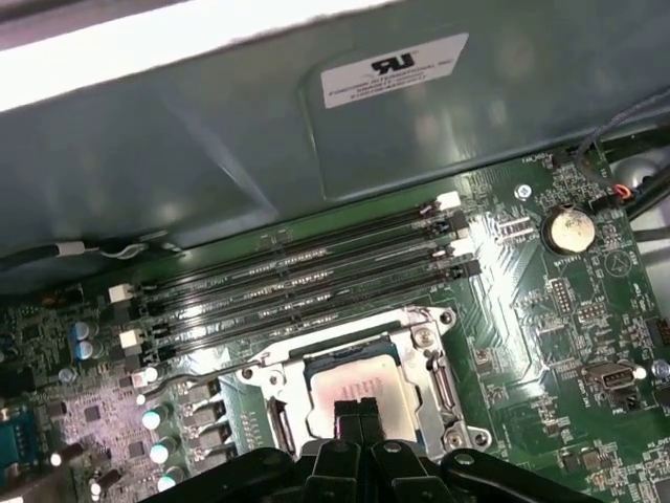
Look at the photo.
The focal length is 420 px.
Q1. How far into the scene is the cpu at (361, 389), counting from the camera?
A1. Somewhere near 181 millimeters.

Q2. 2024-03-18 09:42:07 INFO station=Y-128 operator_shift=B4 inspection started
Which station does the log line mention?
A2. The log line gives the station as Y-128.

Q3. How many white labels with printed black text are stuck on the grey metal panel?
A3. There is one white label on the grey metal panel.

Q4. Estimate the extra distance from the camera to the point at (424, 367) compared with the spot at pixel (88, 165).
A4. 93 millimeters, approximately.

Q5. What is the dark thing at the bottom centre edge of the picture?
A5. It looks like the robot's or hand-held tool's black gripper.

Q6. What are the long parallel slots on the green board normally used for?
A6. They are normally used to hold memory modules for the computer.

